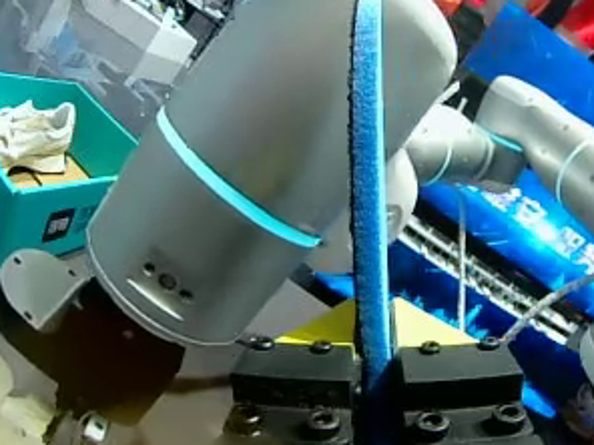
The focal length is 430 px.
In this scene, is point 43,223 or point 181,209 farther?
point 43,223

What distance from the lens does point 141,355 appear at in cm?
20.0

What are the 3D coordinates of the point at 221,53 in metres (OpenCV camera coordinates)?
(-0.032, -0.064, 0.156)

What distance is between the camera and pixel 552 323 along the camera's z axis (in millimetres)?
2246

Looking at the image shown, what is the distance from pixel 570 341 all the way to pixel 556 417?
0.819 m

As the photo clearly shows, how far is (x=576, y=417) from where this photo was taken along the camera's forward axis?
2.490 metres

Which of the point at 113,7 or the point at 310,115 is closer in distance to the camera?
the point at 310,115

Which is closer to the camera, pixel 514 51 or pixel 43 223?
pixel 43 223

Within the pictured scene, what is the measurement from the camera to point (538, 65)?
1891mm

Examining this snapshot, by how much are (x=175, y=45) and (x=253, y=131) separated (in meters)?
5.299

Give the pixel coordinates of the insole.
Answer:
(368, 189)

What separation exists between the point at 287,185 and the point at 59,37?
182.10 inches

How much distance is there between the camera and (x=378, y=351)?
0.090 m

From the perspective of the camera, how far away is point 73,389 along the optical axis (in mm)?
201

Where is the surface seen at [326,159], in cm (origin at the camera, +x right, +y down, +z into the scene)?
(1.1, -2.3, 15.5)

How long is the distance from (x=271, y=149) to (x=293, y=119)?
1.3cm

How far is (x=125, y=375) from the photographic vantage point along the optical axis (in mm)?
201

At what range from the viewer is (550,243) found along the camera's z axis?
6.785 ft
